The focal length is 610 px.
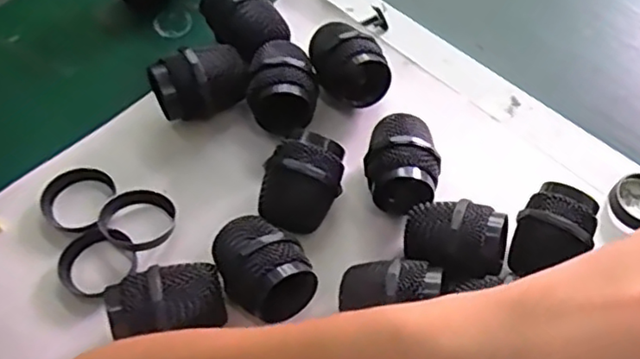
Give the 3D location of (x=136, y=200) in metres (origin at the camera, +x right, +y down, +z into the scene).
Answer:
(-0.116, 0.015, 0.435)

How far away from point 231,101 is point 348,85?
0.085m

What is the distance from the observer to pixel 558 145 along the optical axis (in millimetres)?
427

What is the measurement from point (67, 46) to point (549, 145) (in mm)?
390

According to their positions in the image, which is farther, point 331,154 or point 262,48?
point 262,48

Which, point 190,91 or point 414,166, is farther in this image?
point 190,91

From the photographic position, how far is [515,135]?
1.407 ft

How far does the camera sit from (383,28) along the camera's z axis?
1.620 ft

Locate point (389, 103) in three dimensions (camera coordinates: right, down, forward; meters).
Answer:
(0.053, -0.054, 0.439)

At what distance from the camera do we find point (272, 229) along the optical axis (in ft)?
1.212

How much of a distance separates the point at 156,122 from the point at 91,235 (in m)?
0.093

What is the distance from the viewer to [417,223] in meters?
0.363

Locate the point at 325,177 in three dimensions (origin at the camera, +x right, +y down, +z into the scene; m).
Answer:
(0.006, -0.001, 0.387)

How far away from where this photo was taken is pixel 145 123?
471mm

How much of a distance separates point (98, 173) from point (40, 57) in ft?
0.491

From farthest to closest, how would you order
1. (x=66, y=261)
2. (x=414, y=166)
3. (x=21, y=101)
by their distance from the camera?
(x=21, y=101)
(x=66, y=261)
(x=414, y=166)

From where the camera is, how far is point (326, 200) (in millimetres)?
398

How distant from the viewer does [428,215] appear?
363 millimetres

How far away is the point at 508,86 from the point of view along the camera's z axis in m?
0.452

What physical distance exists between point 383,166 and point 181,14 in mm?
246

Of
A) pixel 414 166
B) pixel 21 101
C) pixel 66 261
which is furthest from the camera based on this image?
pixel 21 101

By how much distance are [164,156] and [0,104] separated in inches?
5.66
